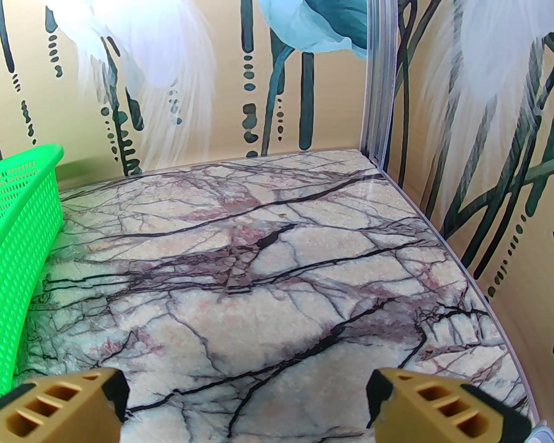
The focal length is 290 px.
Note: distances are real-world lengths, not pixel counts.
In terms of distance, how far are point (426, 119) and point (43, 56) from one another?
561 mm

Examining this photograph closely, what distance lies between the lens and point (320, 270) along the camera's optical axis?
247 millimetres

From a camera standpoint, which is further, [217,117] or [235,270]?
[217,117]

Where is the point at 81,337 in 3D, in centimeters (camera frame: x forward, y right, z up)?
(19.8, -14.1, -9.5)

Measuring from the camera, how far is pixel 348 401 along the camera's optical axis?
15.4 cm

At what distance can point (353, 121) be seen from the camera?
44.0 cm

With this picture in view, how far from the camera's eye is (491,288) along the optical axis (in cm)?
23.4

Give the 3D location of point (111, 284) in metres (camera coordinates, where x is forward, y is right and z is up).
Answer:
(0.245, -0.129, -0.056)

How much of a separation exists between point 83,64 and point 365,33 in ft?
1.389

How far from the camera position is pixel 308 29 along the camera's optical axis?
1.113 ft

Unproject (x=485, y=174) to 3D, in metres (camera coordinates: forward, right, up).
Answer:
(0.231, 0.260, 0.055)

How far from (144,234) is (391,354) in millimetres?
260

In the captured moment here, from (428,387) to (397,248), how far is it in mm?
219

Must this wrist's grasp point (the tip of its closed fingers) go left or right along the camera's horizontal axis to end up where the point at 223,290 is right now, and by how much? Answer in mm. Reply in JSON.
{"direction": "left", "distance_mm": 24}

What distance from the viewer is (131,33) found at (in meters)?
0.306

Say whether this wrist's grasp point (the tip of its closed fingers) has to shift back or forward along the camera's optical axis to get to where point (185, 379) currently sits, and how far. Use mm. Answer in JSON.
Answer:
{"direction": "forward", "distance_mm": 85}

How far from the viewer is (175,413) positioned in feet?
0.505

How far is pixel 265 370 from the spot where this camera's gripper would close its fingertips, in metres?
0.103

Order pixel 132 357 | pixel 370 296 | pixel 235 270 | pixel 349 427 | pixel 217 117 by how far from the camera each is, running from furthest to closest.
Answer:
1. pixel 217 117
2. pixel 235 270
3. pixel 370 296
4. pixel 132 357
5. pixel 349 427

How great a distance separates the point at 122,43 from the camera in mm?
311

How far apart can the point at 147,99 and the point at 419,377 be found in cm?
42.8

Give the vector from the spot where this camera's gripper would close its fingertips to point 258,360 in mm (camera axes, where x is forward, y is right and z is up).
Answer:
(96, 4, -45)

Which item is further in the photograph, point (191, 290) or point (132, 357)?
point (191, 290)

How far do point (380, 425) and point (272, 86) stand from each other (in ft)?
1.370

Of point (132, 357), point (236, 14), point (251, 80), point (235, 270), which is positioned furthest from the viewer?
point (251, 80)

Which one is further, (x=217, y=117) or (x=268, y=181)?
(x=217, y=117)

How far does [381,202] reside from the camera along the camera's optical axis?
31.9 centimetres
